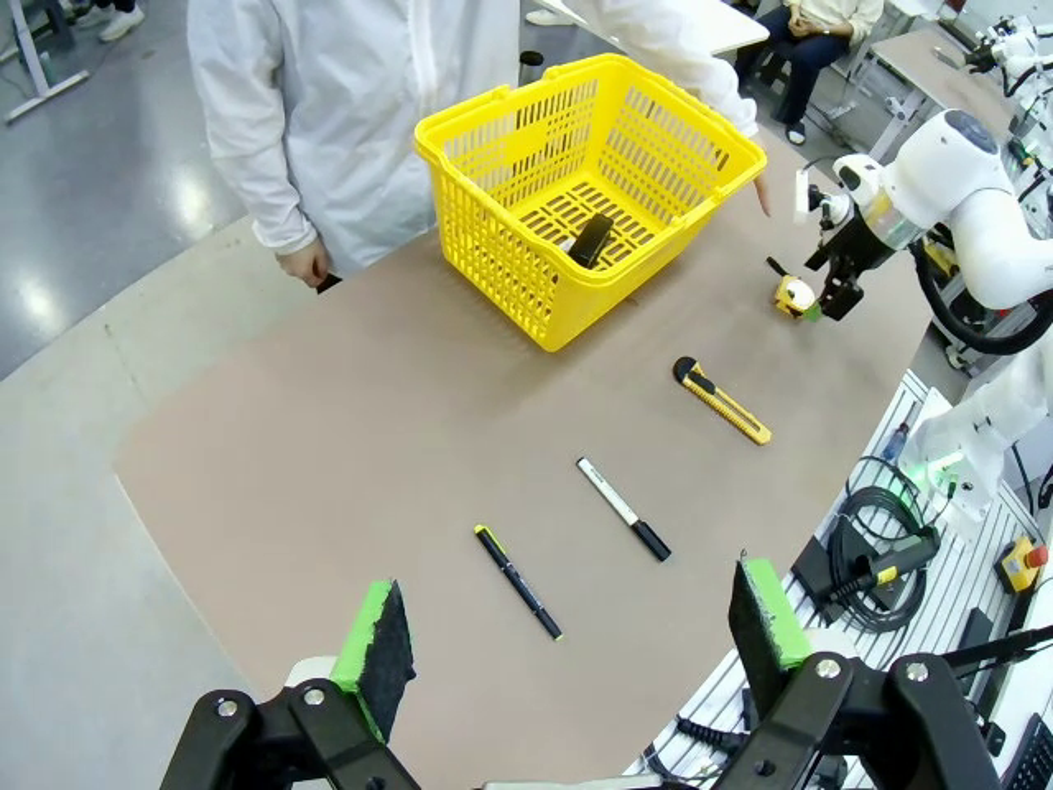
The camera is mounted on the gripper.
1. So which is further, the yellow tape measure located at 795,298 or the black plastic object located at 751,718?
The yellow tape measure.
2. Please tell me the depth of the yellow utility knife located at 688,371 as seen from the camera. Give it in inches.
~27.1in.
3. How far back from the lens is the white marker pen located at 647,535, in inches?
~23.2in.
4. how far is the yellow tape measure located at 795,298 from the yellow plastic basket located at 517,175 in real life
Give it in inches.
~16.3in.
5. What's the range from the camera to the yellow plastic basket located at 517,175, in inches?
~28.0in.
